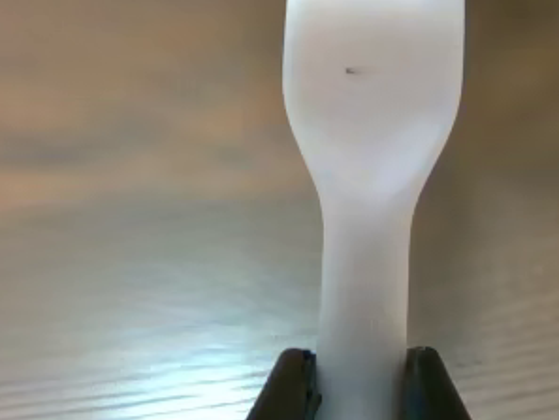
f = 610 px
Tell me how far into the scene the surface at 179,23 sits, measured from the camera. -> Around 17.0 cm.
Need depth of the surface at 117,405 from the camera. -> Looks like 18.7 cm.
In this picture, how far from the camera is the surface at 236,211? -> Looks like 17.4 cm.
